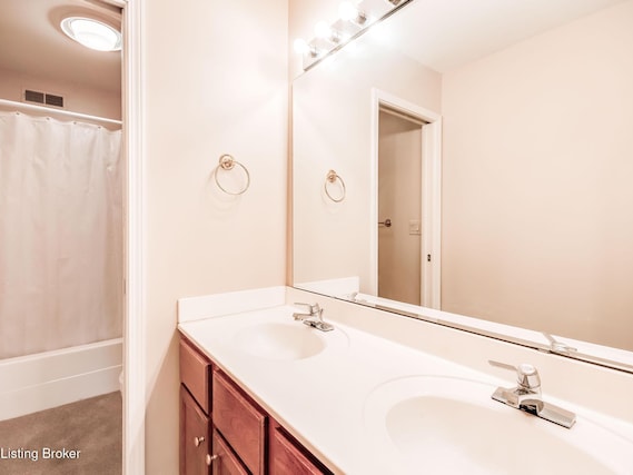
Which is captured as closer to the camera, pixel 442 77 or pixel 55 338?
pixel 442 77

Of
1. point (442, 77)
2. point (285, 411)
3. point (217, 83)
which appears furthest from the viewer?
point (217, 83)

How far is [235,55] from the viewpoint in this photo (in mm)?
1333

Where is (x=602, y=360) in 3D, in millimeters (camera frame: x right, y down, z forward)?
(597, 258, 620)

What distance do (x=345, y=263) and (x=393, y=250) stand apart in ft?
0.87

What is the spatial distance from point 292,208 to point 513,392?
1.13 meters

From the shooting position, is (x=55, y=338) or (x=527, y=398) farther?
(x=55, y=338)

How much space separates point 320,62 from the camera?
1356 millimetres

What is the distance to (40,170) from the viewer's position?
1912 millimetres

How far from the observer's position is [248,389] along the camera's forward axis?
0.70m

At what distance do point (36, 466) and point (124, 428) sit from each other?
0.78 metres

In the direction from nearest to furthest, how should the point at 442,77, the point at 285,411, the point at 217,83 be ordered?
1. the point at 285,411
2. the point at 442,77
3. the point at 217,83

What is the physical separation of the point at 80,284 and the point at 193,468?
1663mm

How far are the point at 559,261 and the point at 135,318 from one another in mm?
1359

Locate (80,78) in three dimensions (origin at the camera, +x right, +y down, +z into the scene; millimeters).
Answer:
(-2063, -1388, 2503)

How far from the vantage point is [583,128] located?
66 cm

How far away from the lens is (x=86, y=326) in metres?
2.07

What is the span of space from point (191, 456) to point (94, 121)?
2.54 meters

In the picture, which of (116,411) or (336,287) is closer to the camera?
(336,287)

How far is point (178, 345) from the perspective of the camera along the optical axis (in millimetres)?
1216

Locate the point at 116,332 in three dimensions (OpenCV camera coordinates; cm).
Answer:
(-153, 72, 219)

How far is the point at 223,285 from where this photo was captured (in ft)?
4.32

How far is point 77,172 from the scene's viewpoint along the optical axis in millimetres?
2029
